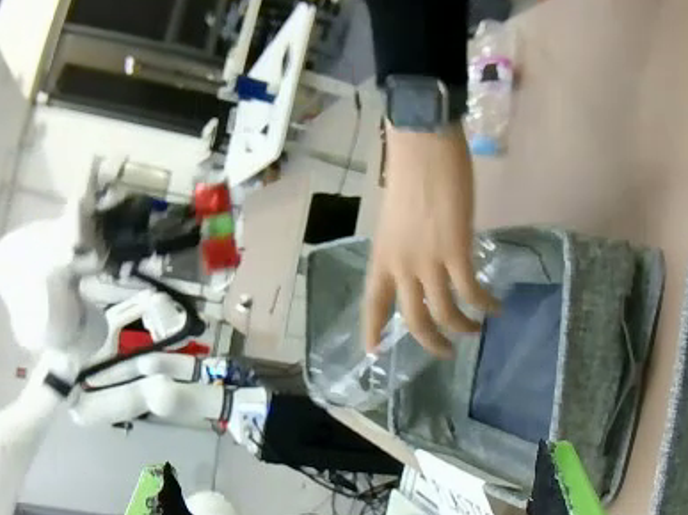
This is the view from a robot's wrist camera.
The spot at [488, 379] sits 63 centimetres from the camera.
The vector from the spot at [488, 379] to the spot at [617, 109] has a length of 29 centimetres.
The scene depth at the spot at [402, 411] is 67 centimetres.
The spot at [27, 189] sits 473 centimetres from the camera.
